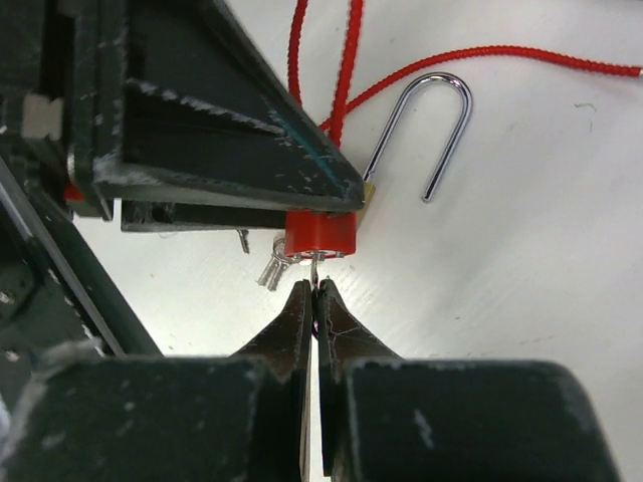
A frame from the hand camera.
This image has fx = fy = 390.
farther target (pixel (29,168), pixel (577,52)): Pixel (577,52).
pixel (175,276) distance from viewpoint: 12.0 inches.
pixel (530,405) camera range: 1.3 inches.
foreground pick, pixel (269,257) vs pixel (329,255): Pixel (329,255).
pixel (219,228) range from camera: 6.2 inches.
